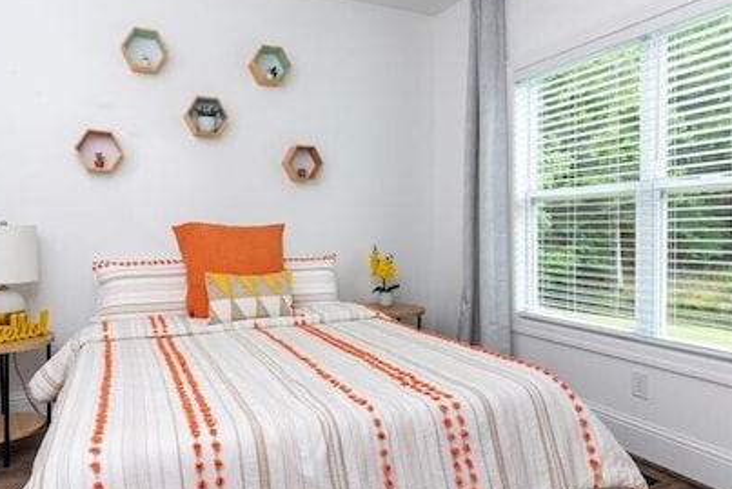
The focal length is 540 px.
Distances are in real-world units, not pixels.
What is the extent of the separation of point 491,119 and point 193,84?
178 centimetres

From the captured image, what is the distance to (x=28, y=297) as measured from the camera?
2.75 metres

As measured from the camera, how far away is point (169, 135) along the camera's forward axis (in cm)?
309

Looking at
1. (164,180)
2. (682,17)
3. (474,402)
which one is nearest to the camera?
(474,402)

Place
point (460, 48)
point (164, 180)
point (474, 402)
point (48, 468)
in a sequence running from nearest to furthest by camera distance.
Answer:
1. point (48, 468)
2. point (474, 402)
3. point (164, 180)
4. point (460, 48)

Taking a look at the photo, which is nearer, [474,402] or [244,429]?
[244,429]

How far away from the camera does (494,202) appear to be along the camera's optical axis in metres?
3.27

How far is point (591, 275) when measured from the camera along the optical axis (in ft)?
9.64

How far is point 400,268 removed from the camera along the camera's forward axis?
151 inches

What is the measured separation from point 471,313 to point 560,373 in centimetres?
62

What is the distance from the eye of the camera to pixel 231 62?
10.7 feet

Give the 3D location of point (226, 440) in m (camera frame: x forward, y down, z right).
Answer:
(1.20, 0.44, -0.32)

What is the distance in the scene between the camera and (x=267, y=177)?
3.37 metres

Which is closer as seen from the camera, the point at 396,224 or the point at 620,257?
the point at 620,257

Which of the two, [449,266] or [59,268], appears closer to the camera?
[59,268]

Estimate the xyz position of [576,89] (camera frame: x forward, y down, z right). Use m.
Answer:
(3.00, -0.82, 1.11)

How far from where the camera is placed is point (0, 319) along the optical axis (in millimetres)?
2435

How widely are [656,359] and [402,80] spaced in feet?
7.74

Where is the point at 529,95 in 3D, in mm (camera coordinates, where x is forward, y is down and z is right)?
(3289, -877, 950)

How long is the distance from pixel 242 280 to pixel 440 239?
1736 millimetres

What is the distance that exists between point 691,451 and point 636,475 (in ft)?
3.02

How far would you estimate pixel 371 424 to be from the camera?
1353mm

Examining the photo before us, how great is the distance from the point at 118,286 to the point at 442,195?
2.24 metres
